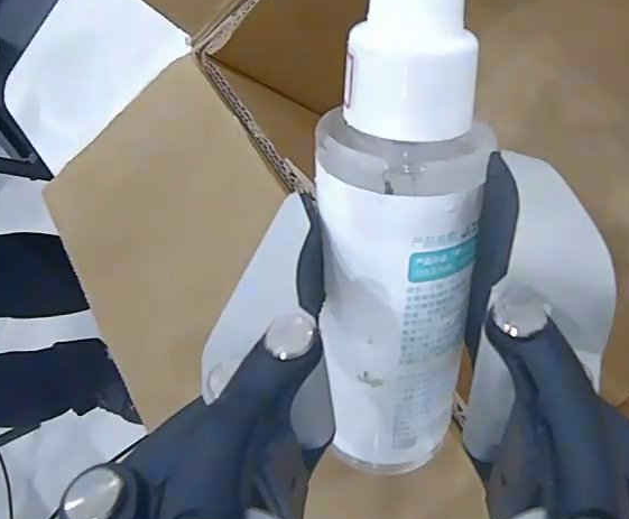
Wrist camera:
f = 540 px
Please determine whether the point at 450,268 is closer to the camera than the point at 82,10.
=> yes
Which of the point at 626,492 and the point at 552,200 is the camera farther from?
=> the point at 552,200
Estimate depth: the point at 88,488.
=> 7.9 cm
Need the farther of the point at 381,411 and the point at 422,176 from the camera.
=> the point at 381,411
